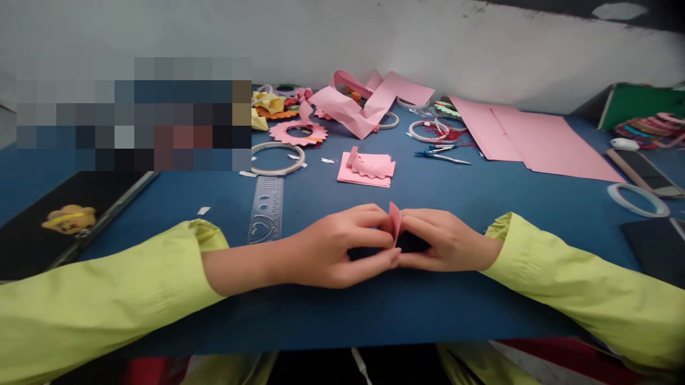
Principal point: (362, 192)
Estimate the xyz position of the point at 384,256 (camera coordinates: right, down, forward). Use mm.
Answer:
(19, 73, 144)

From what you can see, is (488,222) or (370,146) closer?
(488,222)

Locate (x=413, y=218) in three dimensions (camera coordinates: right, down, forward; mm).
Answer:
(51, 34, 167)

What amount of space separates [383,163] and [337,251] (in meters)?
0.202

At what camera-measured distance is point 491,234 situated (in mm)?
226

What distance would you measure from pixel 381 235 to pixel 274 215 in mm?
145

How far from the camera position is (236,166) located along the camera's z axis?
299 mm

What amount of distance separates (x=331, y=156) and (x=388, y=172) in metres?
0.104

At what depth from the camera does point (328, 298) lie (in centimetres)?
16.5

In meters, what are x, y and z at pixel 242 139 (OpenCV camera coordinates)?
(-0.210, -0.123, 0.294)

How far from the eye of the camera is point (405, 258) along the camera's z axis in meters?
0.161

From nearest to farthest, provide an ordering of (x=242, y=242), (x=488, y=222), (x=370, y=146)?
(x=242, y=242) < (x=488, y=222) < (x=370, y=146)

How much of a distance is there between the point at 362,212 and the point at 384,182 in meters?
0.116

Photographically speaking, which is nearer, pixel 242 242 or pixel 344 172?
pixel 242 242

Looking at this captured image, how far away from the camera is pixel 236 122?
295 millimetres

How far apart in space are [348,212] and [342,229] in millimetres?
31

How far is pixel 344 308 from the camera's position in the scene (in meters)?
0.167

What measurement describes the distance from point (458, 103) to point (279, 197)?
0.539 meters

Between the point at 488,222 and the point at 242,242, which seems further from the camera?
the point at 488,222

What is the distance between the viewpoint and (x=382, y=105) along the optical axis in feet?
1.179

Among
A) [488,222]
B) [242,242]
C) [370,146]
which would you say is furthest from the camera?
[370,146]

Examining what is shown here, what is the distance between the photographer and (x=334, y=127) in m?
0.339

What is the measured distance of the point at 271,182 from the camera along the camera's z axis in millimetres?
243
